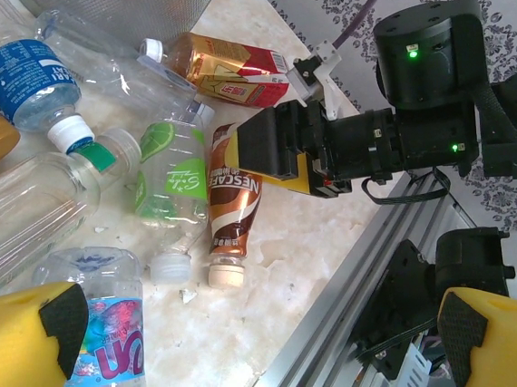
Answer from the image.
The distance separating the blue bottle @ 16,74 from the fingertips is 10.9 inches.
For the fingertips to be even with the gold bottle @ 234,74, the arm must advance 13.9 inches.
For the fingers to line up with the pink bottle @ 112,351, the hand should shift 3.5 inches left.
The depth of the pink bottle @ 112,351 is 8.2 inches.
